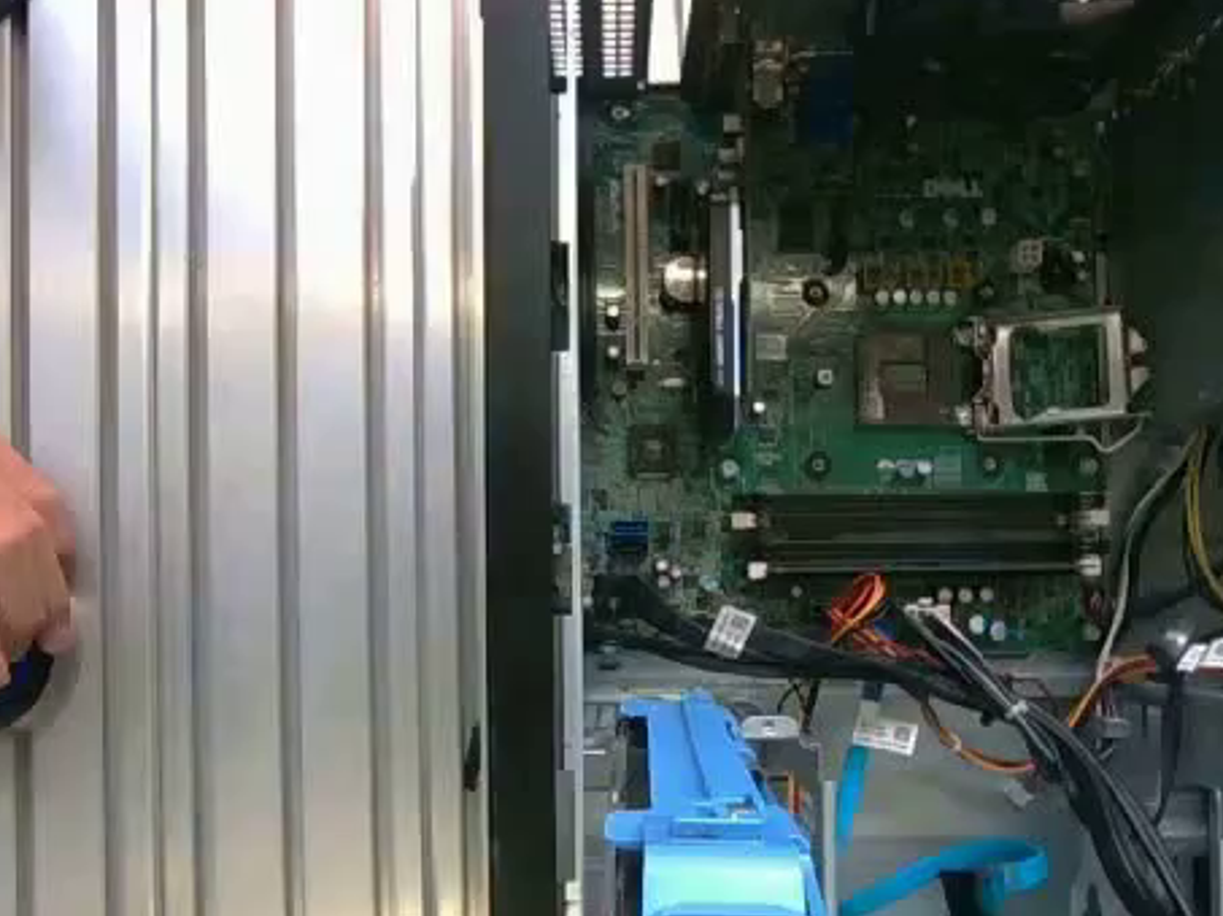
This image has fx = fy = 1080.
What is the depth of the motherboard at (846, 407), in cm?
47.3
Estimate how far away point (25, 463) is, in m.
0.46
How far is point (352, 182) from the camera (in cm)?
48.1
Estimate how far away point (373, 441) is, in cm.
48.1
